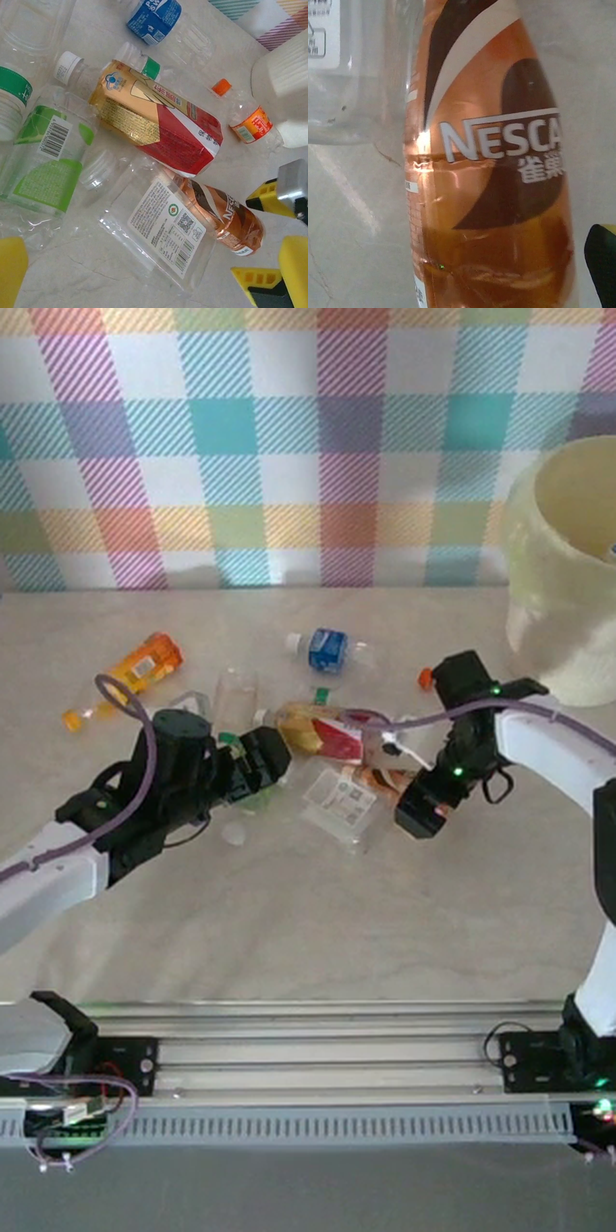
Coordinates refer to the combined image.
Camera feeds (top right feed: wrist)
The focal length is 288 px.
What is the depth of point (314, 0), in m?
0.09
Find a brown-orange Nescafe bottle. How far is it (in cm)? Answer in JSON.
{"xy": [488, 177], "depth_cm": 8.1}
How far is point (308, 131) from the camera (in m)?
0.09
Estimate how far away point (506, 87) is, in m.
0.08
